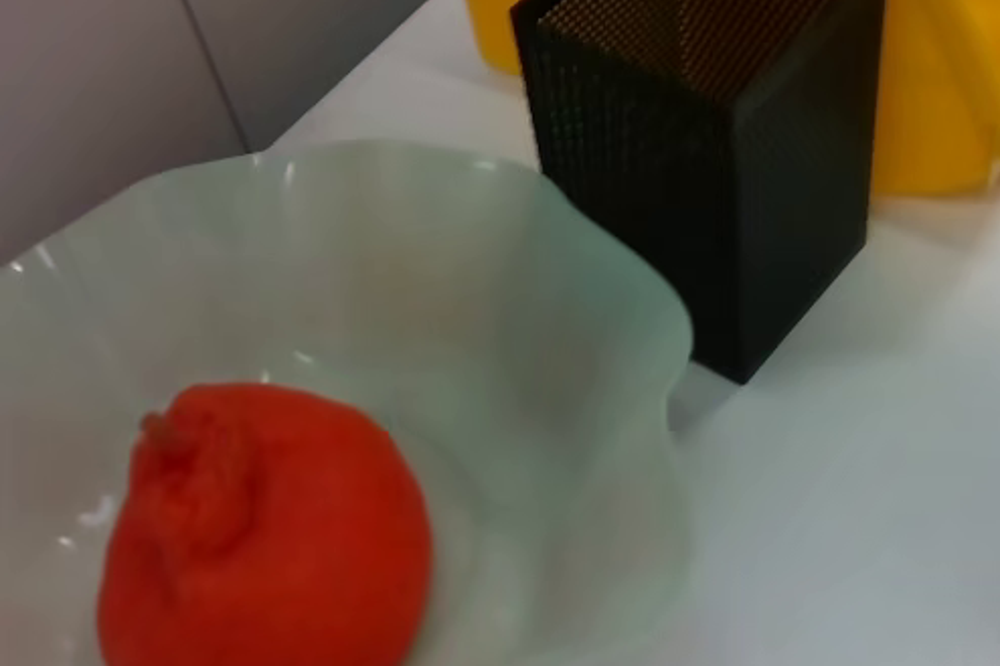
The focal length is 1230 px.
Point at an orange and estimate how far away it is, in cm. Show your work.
Location: (266, 594)
Edges: (112, 538), (426, 608)
Size in the image = √((426 − 112)² + (608 − 538)²) = 322 px
Actual size ≈ 7.5 cm
Distance = focal length × actual size ÷ size in the image = 1230 × 7.5 ÷ 322 = 28.6 cm
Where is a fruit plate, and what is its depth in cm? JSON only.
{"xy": [519, 300], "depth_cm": 35.1}
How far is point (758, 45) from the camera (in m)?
0.37
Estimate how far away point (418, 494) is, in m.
0.32
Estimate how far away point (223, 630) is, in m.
0.27
